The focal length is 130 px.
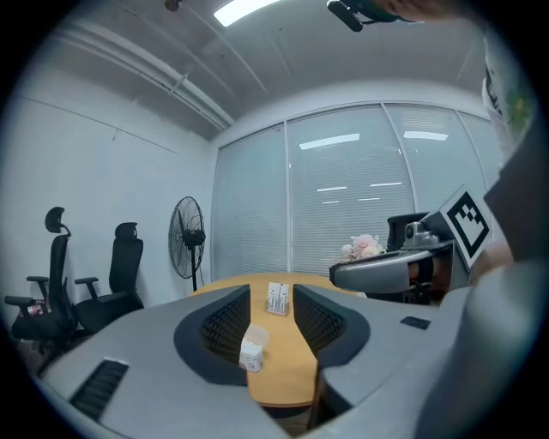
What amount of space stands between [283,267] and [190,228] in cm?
98.1

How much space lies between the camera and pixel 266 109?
4.890 ft

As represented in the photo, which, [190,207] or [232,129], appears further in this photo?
[232,129]

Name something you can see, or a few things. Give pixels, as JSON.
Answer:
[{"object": "white box", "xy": [250, 357]}]

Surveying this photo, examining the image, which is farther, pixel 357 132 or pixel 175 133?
pixel 175 133

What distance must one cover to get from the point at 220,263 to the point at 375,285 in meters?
1.75

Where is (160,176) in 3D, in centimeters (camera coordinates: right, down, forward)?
(-141.6, -54.6, 126.4)

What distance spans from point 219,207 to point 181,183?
649 millimetres

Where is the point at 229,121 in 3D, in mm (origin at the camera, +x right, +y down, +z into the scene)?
(-693, -1522, 1654)

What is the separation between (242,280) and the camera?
0.90 m

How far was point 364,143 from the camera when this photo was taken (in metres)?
0.95

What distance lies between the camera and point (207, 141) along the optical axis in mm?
1900

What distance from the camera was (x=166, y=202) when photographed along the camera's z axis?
1.35m

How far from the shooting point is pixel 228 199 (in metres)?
1.58

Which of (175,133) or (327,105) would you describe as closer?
(327,105)

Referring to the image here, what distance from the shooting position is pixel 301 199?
46.03 inches

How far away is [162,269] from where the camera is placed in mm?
1234

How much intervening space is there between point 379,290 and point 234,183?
1.67 metres
